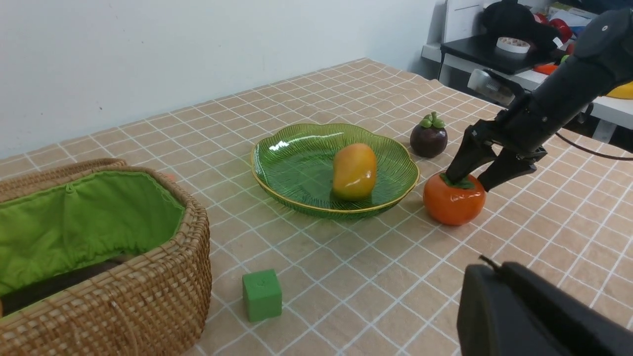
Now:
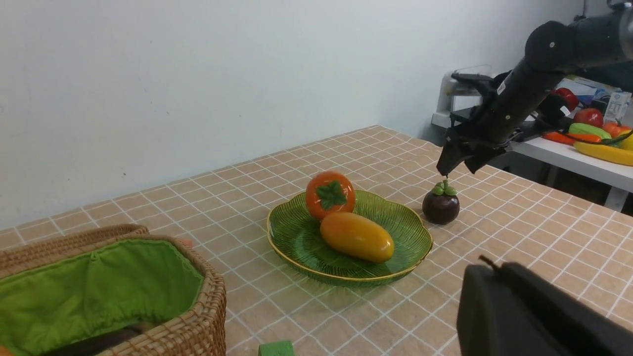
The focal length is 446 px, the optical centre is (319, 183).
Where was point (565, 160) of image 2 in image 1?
hidden
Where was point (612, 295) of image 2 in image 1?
[595, 223]
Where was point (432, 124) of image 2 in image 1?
[422, 57]
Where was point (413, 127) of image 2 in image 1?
[402, 60]
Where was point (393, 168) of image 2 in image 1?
[381, 102]
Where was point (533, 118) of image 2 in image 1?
[525, 51]
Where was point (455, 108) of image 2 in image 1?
[446, 39]
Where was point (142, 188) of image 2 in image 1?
[120, 123]
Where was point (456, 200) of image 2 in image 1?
[444, 133]
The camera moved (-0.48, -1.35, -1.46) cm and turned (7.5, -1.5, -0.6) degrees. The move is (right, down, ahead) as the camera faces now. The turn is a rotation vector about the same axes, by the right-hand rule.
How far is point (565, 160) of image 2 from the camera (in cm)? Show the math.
Same point in image 1: hidden, so can't triangulate
Depth ≈ 121.3 cm
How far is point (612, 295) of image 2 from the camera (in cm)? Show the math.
Same point in image 1: (595, 223)
Lens distortion: small
Corrected for the turn = (595, 223) rotated by (-7.5, 1.5, 0.6) degrees = (617, 287)
Disparity in y = 287 - 295 = -8 px, too small to triangulate
Depth ≈ 65.8 cm
